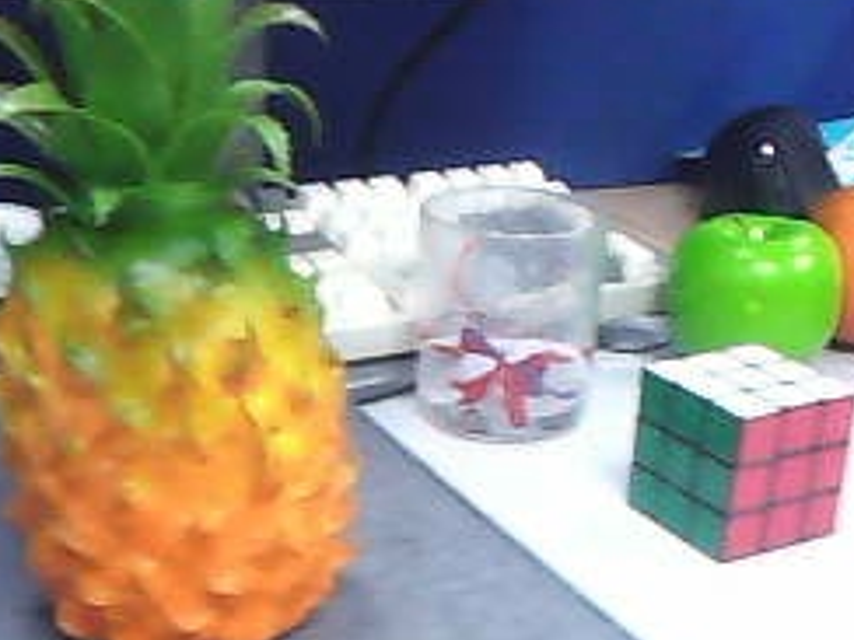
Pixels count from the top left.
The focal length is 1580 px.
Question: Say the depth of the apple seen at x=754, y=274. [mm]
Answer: Around 691 millimeters.

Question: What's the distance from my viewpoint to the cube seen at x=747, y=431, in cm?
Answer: Around 54.1 centimeters.

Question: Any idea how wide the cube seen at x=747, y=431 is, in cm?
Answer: Around 7.6 centimeters.

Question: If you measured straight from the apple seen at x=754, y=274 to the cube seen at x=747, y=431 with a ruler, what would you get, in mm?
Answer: Around 170 millimeters.

